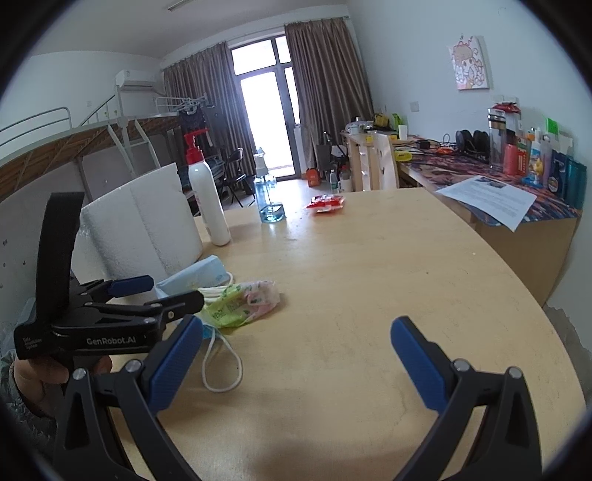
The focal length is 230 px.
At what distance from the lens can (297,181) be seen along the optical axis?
11.927 ft

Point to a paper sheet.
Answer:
[488, 198]

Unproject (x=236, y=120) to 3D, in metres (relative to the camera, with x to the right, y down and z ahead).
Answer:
(-0.978, -2.150, 3.175)

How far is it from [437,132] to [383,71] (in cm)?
141.5

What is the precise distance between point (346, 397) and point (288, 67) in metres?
4.05

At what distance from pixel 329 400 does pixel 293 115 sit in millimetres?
3849

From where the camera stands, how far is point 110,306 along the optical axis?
0.396 ft

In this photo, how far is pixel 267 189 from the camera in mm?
399

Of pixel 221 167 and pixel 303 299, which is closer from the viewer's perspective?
pixel 303 299

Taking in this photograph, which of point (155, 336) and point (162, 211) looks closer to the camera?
point (155, 336)

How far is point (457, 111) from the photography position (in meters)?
0.89

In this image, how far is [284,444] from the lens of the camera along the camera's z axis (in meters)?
0.11

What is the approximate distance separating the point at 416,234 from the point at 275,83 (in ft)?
12.60

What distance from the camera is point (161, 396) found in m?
0.06

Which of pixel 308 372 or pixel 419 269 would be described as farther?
pixel 419 269

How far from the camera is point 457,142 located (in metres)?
0.76

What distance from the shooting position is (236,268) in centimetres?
31.2

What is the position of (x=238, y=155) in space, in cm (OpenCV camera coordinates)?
(-73.1, -123.1, 263.3)

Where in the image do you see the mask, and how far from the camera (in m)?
(196, 274), 0.255 m
